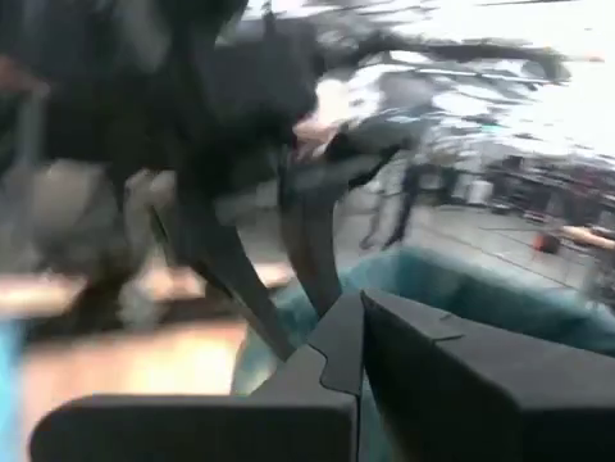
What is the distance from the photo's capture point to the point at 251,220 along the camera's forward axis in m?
0.21

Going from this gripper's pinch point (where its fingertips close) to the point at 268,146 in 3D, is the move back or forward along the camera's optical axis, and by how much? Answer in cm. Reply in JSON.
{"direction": "forward", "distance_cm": 9.7}

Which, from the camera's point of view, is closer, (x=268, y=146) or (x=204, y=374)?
(x=268, y=146)

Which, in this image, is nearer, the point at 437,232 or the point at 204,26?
the point at 204,26

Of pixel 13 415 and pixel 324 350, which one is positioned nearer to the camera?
pixel 324 350

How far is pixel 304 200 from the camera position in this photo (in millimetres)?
216

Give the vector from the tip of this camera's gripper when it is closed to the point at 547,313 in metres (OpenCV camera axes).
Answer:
(0.203, 0.055, 0.256)

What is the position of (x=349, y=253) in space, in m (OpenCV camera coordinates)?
(0.392, 0.211, 3.882)

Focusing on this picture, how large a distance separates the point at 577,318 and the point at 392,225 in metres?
3.81

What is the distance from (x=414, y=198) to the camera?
4.13 m

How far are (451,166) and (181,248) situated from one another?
4.39 m

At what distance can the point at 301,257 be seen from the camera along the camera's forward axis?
0.717 ft

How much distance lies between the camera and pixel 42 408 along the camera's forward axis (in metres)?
0.43

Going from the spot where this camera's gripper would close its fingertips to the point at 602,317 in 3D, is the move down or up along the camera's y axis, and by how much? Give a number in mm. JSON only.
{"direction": "down", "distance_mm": 55}

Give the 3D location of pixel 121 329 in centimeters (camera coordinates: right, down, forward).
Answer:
(-25.9, 13.6, 58.1)

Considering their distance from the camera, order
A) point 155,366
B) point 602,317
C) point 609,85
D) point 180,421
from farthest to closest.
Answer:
point 609,85, point 155,366, point 602,317, point 180,421

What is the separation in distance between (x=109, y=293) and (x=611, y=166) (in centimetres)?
435.1

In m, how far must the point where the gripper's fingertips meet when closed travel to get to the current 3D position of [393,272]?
0.28

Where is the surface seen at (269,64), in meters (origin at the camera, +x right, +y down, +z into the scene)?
(-0.015, -0.068, 0.171)

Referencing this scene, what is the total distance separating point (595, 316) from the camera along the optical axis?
1.140 feet

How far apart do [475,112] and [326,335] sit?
14.640ft

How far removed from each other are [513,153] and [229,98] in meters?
4.47

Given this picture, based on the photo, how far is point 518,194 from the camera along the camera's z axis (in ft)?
13.48

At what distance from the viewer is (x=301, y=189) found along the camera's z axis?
216mm

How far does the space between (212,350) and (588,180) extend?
425.1cm

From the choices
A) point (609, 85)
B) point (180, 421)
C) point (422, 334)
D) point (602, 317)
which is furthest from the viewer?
point (609, 85)

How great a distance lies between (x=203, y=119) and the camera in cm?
17.1
